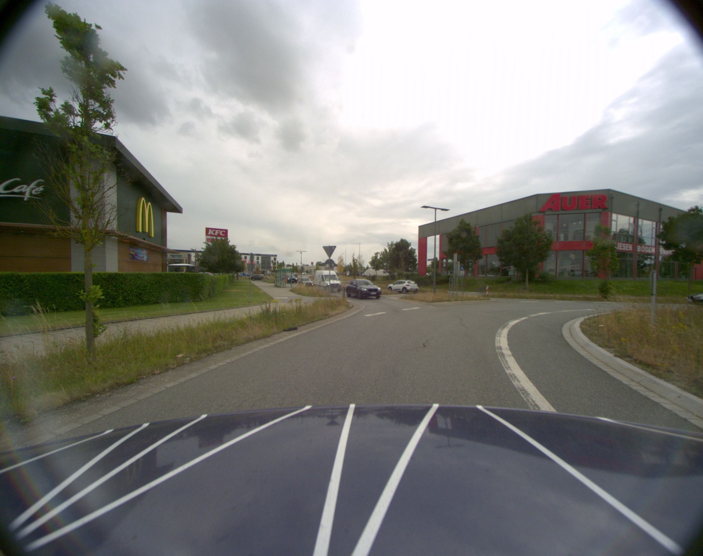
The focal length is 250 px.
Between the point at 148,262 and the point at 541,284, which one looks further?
the point at 541,284

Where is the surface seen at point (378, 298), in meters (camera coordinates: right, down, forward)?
(2.21, 1.53, 21.46)

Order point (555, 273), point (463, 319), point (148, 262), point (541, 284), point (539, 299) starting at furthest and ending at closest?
1. point (555, 273)
2. point (541, 284)
3. point (148, 262)
4. point (539, 299)
5. point (463, 319)

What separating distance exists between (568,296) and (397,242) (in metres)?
27.4

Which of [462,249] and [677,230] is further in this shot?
[462,249]

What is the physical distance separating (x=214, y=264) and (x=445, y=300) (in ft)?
96.3

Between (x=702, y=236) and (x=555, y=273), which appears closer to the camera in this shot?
(x=702, y=236)

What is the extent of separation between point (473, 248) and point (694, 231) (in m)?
18.0

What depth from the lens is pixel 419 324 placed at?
28.7ft

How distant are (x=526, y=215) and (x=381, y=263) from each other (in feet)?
87.3

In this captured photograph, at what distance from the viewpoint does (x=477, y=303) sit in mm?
16841

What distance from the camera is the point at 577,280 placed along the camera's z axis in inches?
1105

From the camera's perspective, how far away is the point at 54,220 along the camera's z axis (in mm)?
14277

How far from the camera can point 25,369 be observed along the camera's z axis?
3.93 m

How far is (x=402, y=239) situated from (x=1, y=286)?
141 ft

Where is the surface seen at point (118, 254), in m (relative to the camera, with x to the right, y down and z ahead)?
(-15.91, -1.77, 16.72)

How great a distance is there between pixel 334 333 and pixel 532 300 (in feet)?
62.1

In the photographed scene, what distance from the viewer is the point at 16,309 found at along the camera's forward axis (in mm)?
8825

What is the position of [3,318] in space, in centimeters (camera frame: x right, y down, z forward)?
(-1231, 133, 871)

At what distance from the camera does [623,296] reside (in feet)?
65.6

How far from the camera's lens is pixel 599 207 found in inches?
1157

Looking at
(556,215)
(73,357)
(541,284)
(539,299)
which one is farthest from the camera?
(556,215)

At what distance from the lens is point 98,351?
469 centimetres
